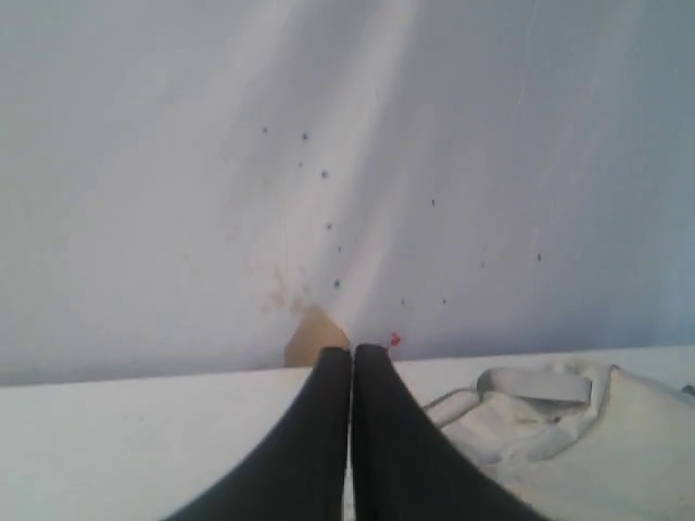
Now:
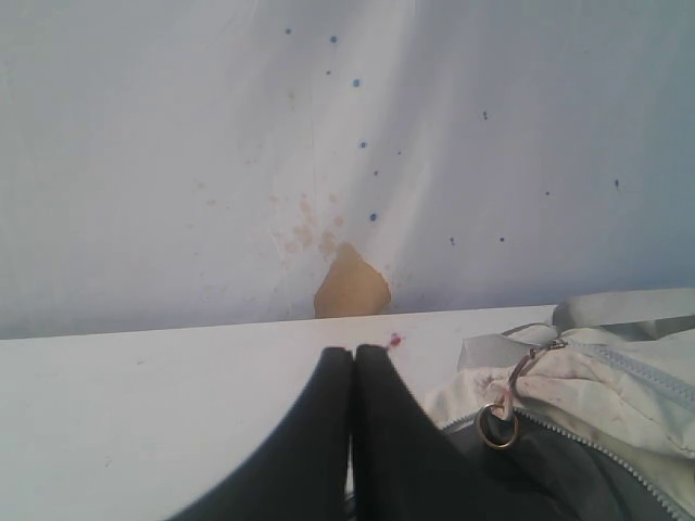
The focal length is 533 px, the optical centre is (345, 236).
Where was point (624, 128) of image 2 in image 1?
[549, 216]
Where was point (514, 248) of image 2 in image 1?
[454, 307]
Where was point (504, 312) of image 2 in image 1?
[443, 364]
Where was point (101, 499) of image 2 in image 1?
out of view
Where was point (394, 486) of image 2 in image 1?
on the gripper
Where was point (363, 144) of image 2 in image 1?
[329, 226]
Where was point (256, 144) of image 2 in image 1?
[236, 227]
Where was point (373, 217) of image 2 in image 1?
[336, 284]
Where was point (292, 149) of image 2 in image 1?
[267, 230]
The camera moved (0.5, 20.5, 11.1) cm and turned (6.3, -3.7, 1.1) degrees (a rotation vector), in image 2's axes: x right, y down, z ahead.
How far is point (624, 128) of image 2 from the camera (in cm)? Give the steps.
Match in image 1: (549, 216)
Lens distortion: small
With the camera's turn undone = (549, 216) rotated by (-6.3, 3.7, -1.1) degrees = (590, 271)
Shift in y = 271 − 128 = 143 px
Pixels from centre = 271 − 236 = 35 px
Depth = (focal length × move down − pixels from centre × move ahead) ÷ shift = (533 × 20.5 − 35 × 11.1) ÷ 143 = (10926.5 − 388.5) ÷ 143 = 10538 ÷ 143 = 73.7 cm
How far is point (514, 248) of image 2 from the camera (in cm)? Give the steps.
Match in image 1: (454, 307)
Lens distortion: small
With the camera's turn undone = (454, 307) rotated by (-6.3, 3.7, -1.1) degrees = (495, 367)
Shift in y = 367 − 248 = 119 px
Pixels from centre = 367 − 236 = 131 px
Depth = (focal length × move down − pixels from centre × move ahead) ÷ shift = (533 × 20.5 − 131 × 11.1) ÷ 119 = (10926.5 − 1454.1) ÷ 119 = 9472.4 ÷ 119 = 79.6 cm
